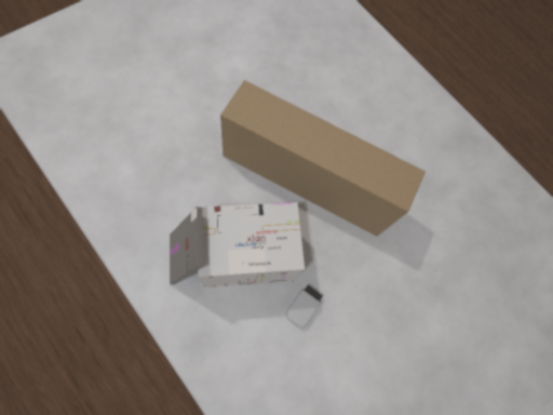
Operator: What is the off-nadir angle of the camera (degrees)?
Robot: 20
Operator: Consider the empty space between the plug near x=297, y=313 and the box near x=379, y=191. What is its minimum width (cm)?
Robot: 9.8
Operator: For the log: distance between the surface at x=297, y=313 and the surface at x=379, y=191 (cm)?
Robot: 16.5
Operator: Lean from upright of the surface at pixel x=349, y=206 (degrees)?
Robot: 0
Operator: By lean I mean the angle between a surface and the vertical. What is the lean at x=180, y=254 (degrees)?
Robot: 23
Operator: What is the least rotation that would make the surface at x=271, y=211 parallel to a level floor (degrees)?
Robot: 0
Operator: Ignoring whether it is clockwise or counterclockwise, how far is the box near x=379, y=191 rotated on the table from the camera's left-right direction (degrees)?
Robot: 28
